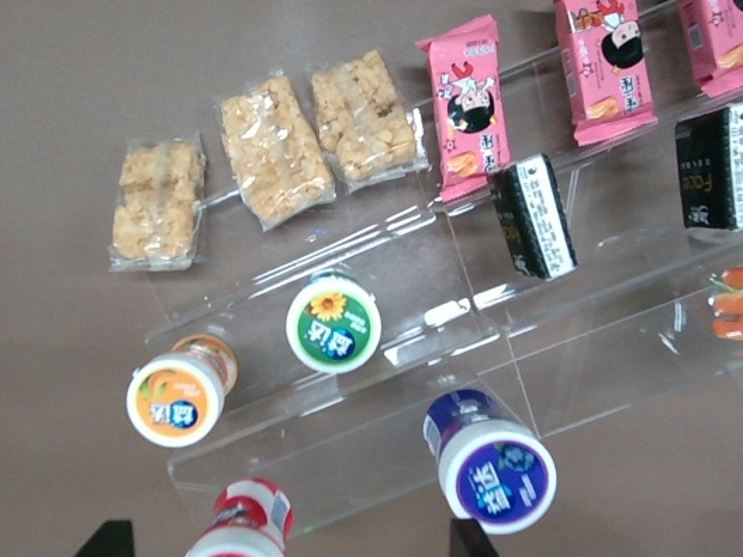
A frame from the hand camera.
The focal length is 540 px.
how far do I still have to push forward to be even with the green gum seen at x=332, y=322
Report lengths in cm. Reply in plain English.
Along the gripper's pointing direction, the green gum seen at x=332, y=322 lies ahead of the fingertips by 16.3 cm.

